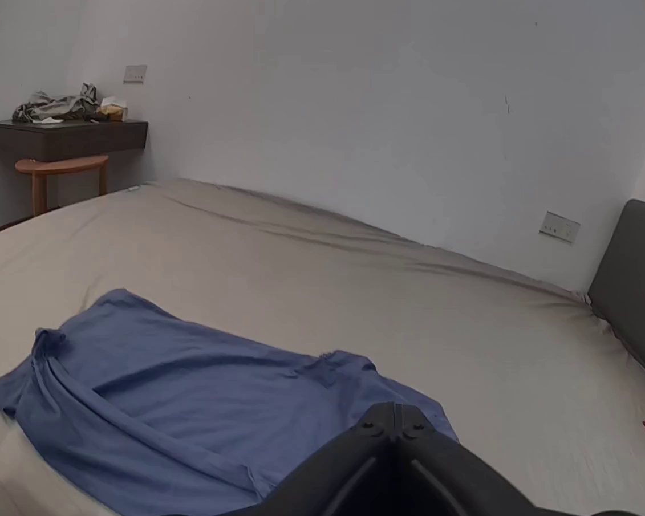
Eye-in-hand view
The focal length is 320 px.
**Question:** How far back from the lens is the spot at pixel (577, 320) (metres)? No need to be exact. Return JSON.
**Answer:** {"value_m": 0.88}

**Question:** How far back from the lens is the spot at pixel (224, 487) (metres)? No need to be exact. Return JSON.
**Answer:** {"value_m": 0.30}

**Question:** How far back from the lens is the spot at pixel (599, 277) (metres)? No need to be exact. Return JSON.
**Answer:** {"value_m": 1.02}

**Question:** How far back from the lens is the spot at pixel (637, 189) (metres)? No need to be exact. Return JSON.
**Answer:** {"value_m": 0.90}

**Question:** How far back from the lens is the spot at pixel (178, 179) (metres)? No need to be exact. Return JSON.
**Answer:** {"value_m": 1.46}

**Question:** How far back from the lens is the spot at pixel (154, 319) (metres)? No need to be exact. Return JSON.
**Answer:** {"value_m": 0.54}

